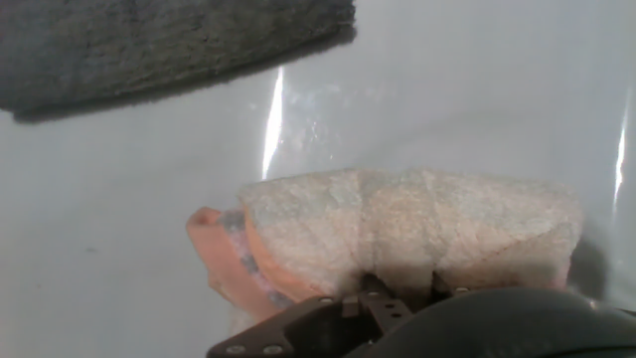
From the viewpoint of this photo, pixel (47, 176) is 24.2 centimeters away.
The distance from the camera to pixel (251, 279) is 16.5 centimeters.
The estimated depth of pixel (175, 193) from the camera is 24.2 centimeters.
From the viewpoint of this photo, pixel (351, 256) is 15.4 centimeters away.
